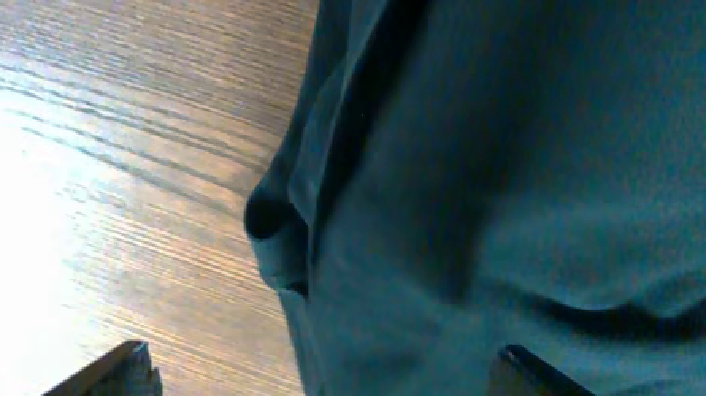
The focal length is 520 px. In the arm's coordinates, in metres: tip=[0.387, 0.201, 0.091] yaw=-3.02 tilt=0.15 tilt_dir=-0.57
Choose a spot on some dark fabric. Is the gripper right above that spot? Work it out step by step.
Dark fabric: at (557, 146)
Where the gripper would land: (349, 225)
Offset right in the image ~ 0.059 m
Offset up in the image ~ 0.025 m
Image right, in the arm's axes = (cos(yaw), sin(yaw)) = (cos(-3.02), sin(-3.02)) = (-0.993, -0.121)
Image up, in the arm's axes = (-sin(yaw), cos(yaw)) = (0.121, -0.993)
Move = offset right * image right + offset up * image up = 0.059 * (-0.993, -0.121) + 0.025 * (0.121, -0.993) = (-0.056, -0.032) m
Target = tip + move = (0.387, 0.201) + (-0.056, -0.032) = (0.331, 0.169) m
Distance to move = sqrt((-0.056)**2 + (-0.032)**2) = 0.064 m
Lined up (within 0.02 m)? 0.064 >= 0.02, so no
